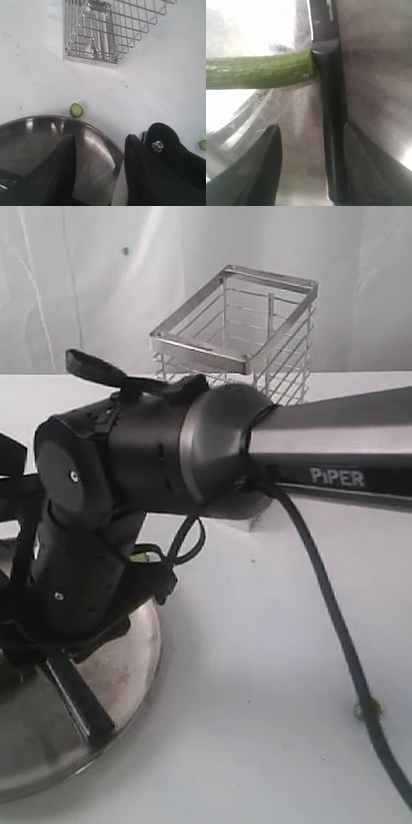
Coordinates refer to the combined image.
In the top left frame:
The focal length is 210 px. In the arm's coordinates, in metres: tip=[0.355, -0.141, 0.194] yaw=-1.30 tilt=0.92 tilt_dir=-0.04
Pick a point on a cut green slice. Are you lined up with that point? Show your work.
Cut green slice: at (77, 110)
Spot straight below the gripper: (45, 183)
Gap right in the picture ≈ 0.033 m
Gap up in the picture ≈ 0.099 m
Picture right, in the arm's axes = (cos(yaw), sin(yaw)) = (cos(-1.30), sin(-1.30)) = (0.267, -0.964)
Picture up, in the arm's axes = (-sin(yaw), cos(yaw)) = (0.964, 0.267)
Move = gap right * picture right + gap up * picture up = 0.033 * (0.267, -0.964) + 0.099 * (0.964, 0.267) = (0.104, -0.005) m
Target = tip + move = (0.355, -0.141) + (0.104, -0.005) = (0.459, -0.146) m
Distance to move = sqrt(0.104^2 + (-0.005)^2) = 0.104 m
Lined up (within 0.02 m)? 0.104 >= 0.02, so no
